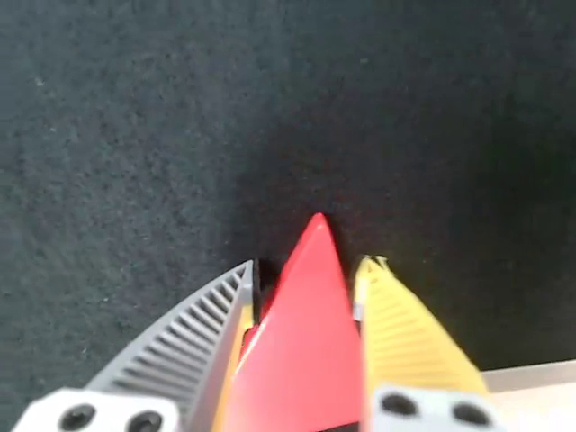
**Has point (308, 36) got more than 0.04 meters of space between it and the camera?**
yep

**what is distance of the red triangle located at (305, 333) to the camera**
0.114 meters

**Say the depth of point (13, 406).**
0.126 meters

**Camera-to-point (345, 278) range?**
0.108 meters

